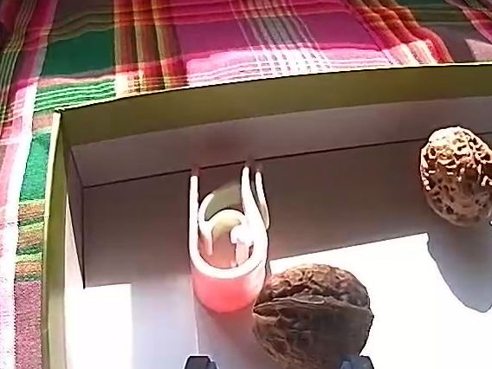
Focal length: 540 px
Rejecting the object shown higher in the frame, which of the dark walnut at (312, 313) or the pink-white clip would be chosen?
The dark walnut.
If you packed items into a bag while scanning the picture left to right, would the dark walnut go in after the pink-white clip?
Yes.
Is this statement true or false: the dark walnut is not to the right of the pink-white clip?
False.
